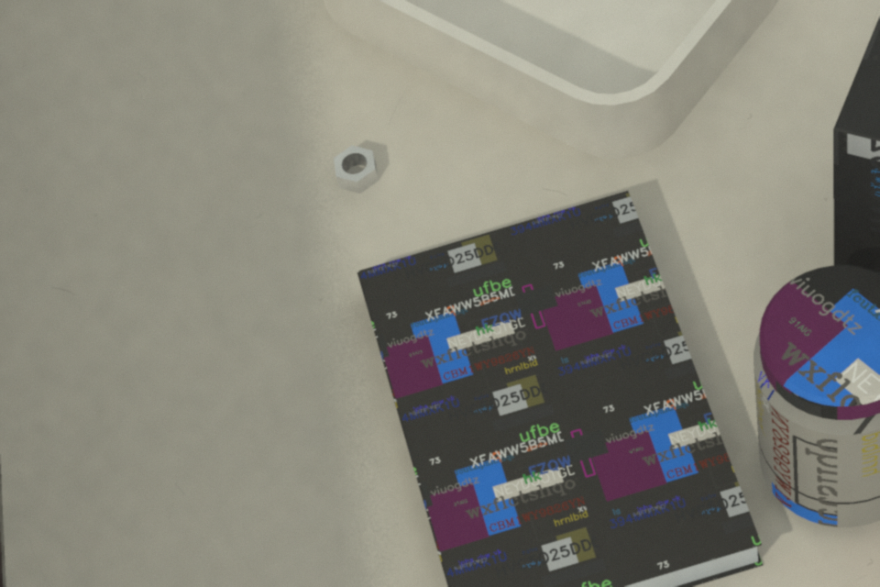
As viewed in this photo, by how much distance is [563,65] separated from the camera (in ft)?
3.833

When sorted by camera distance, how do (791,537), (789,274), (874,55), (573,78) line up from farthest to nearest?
(573,78), (789,274), (791,537), (874,55)

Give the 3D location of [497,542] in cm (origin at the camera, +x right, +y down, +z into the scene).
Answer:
(2.4, 10.6, 101.4)

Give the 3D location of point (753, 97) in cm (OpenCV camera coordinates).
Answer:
(15.1, -9.4, 114.5)

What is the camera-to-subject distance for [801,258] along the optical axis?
1.093 m

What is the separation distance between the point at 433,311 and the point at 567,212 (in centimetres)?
8.0

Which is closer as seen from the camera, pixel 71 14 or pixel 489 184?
pixel 489 184

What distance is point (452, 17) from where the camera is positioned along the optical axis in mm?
1194

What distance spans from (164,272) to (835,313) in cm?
34.7

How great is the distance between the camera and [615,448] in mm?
1031

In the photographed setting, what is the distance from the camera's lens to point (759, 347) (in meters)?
0.967

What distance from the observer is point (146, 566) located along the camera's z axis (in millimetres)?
1056

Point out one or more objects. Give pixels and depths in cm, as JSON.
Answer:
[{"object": "book", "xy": [557, 409], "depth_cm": 104.5}]

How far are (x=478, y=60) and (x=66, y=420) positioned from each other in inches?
10.20

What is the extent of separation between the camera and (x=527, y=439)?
1.039m

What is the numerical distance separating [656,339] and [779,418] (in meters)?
0.112

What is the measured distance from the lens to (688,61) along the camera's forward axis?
3.660 ft

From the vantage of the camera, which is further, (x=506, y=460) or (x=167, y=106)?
(x=167, y=106)
